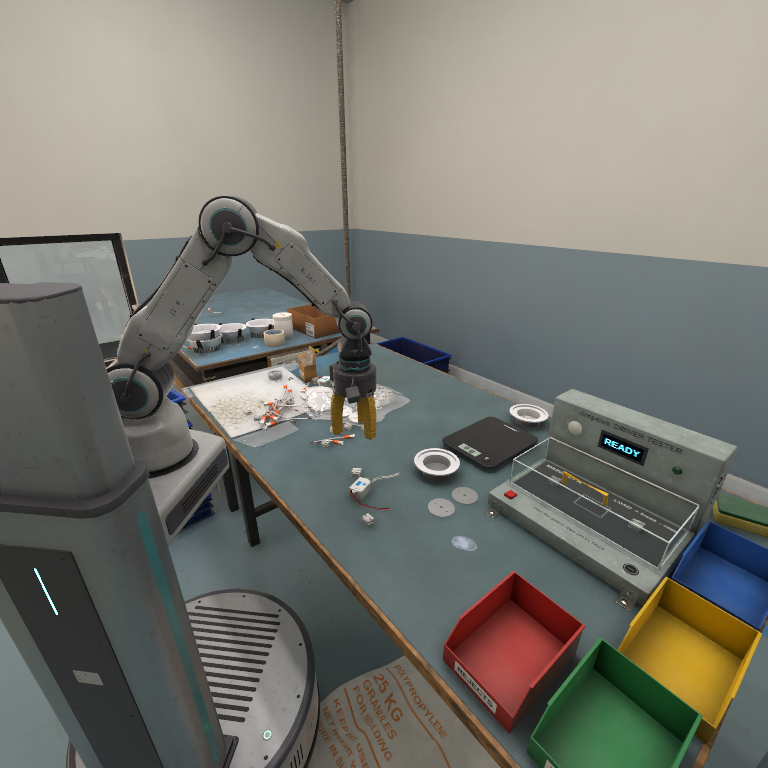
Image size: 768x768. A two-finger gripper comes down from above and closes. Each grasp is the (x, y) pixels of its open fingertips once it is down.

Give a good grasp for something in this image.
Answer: [[340, 493], [379, 489]]

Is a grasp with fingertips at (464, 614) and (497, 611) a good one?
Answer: No

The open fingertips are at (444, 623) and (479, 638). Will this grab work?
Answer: Yes

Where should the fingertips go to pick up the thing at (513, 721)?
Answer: [[540, 668], [558, 684]]

